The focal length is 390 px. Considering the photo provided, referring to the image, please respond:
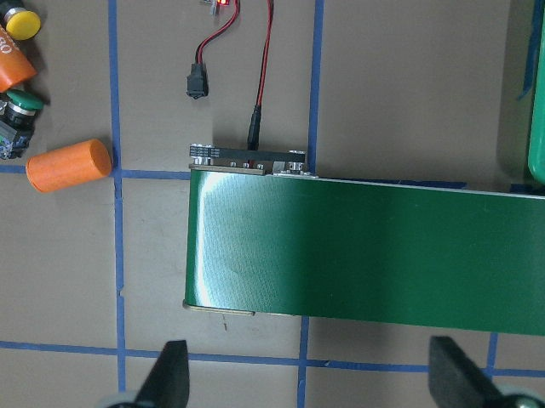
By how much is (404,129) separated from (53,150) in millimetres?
413

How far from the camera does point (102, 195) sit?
496 millimetres

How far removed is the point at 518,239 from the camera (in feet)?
1.33

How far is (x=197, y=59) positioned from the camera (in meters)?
0.46

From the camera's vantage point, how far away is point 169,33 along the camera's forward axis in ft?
1.51

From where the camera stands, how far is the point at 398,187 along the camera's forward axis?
1.329 ft

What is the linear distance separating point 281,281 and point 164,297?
0.18 m

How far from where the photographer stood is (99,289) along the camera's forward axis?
0.51 m

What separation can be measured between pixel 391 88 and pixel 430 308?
0.25 metres

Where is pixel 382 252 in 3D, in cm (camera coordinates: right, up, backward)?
(11.3, -5.0, -41.4)

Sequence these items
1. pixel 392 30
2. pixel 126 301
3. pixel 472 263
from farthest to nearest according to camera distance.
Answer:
pixel 126 301, pixel 392 30, pixel 472 263

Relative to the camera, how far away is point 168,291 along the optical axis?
50.9 cm

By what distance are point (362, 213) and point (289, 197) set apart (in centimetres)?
7.7

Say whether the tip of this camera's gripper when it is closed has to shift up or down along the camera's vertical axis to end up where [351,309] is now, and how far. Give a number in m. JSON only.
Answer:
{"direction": "down", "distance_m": 0.054}

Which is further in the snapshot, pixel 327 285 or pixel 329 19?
pixel 329 19

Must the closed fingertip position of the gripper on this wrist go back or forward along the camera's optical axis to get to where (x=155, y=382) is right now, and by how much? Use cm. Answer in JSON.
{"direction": "back", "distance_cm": 4.4}

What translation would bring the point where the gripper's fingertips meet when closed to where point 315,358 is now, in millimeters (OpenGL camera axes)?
(40, -142, -354)

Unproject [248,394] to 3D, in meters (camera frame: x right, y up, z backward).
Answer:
(-0.035, -0.252, -0.525)

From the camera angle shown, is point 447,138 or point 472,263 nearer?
point 472,263

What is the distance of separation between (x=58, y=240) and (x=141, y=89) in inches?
8.70

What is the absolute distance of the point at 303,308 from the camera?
1.389 ft

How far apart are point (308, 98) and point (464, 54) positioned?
0.18 metres

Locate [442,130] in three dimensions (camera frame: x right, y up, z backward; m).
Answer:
(0.197, 0.089, -0.465)

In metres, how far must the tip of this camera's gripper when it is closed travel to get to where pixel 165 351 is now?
0.06

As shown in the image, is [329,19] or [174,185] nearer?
[329,19]

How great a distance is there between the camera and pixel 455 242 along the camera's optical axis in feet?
1.34

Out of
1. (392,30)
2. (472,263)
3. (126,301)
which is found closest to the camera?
(472,263)
